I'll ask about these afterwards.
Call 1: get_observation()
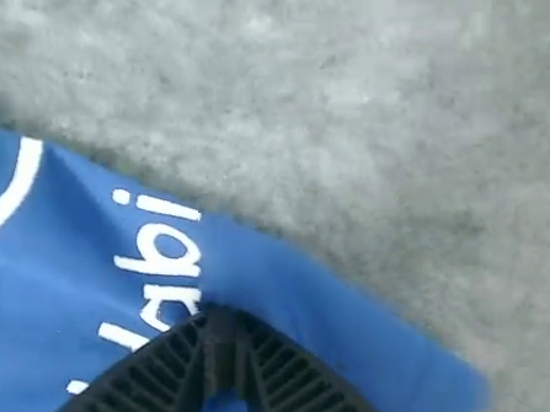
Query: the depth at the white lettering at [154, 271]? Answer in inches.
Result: 4.6 inches
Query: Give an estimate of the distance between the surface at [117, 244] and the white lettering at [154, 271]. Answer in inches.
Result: 0.4 inches
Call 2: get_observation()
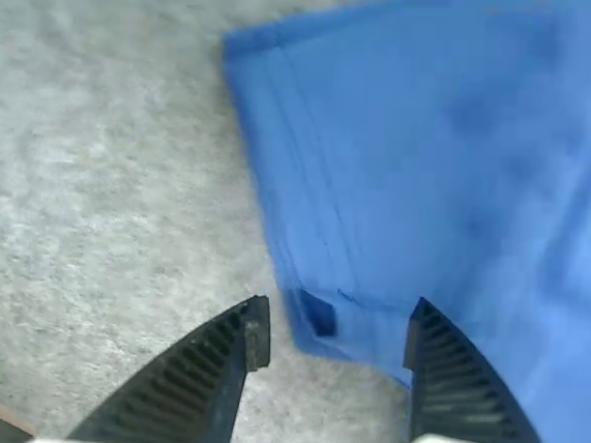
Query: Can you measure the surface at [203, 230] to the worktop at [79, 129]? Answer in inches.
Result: 1.9 inches
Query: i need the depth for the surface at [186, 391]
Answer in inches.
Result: 3.6 inches
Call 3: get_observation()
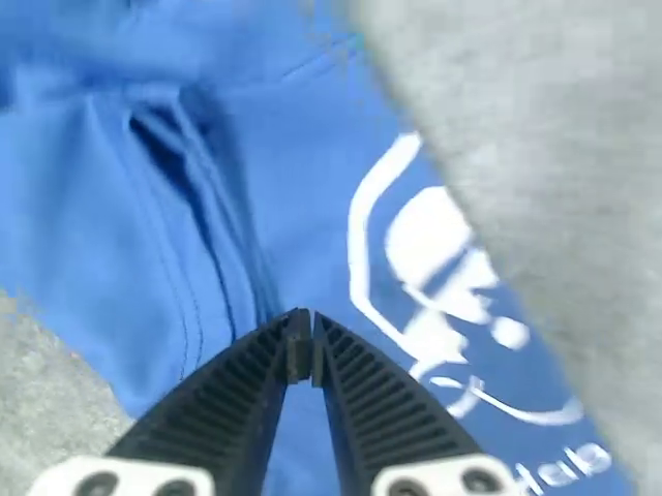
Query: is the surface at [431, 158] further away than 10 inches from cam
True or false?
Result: False
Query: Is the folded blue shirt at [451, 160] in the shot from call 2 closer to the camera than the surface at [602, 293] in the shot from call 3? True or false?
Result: True
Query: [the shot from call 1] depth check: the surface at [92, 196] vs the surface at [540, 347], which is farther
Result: The surface at [540, 347]
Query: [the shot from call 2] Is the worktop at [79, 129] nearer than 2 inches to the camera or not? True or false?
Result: False
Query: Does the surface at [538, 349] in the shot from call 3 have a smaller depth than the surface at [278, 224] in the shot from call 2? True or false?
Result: False
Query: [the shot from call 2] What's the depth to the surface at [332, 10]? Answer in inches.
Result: 5.0 inches
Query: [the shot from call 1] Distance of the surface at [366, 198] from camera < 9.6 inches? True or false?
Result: True
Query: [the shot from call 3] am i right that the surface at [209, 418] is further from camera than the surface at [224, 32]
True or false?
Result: False
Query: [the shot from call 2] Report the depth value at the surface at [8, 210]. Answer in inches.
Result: 5.9 inches
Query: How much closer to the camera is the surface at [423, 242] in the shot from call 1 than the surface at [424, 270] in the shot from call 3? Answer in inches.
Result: 1.5 inches
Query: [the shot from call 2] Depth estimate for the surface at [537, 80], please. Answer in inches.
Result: 5.4 inches
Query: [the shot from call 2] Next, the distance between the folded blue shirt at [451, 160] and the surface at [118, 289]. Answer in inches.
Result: 4.7 inches
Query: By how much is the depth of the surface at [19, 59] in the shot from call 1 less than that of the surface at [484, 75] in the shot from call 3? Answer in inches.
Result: 1.4 inches
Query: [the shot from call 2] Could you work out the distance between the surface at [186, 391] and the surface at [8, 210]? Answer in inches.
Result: 3.8 inches
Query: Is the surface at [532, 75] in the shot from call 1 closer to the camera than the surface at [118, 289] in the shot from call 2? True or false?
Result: True
